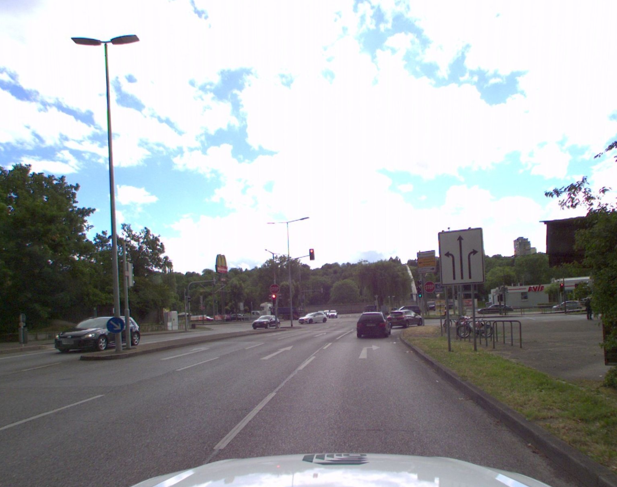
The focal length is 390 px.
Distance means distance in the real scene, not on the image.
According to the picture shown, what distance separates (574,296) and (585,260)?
655mm

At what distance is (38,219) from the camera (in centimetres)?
2912

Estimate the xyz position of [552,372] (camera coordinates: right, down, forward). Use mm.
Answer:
(4759, 2481, 7086)

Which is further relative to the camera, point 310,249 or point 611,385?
point 310,249

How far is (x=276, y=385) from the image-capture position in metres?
7.67

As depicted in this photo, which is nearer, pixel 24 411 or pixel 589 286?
pixel 589 286

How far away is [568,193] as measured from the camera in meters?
5.91

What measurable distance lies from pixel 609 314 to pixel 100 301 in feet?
108

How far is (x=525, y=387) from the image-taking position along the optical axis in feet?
19.3

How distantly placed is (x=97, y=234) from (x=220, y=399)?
59.6m

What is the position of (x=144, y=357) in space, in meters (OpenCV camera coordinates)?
(-5.74, 3.99, 13.61)

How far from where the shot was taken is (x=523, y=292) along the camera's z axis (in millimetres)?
74377

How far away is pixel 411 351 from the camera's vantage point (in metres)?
13.1

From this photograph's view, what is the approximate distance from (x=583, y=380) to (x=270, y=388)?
561cm

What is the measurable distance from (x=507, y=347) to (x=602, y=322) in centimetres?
724

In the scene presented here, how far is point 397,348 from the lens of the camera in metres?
14.3

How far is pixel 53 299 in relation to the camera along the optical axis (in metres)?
29.0

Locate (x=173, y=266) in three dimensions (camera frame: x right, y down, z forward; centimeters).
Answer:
(-1385, 257, 4149)

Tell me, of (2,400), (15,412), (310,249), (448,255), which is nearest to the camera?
(15,412)

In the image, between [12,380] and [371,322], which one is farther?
[371,322]

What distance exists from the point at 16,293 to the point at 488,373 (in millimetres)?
33416

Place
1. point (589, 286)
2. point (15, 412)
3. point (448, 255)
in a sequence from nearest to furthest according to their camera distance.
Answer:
point (589, 286) → point (15, 412) → point (448, 255)

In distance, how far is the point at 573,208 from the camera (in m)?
6.15
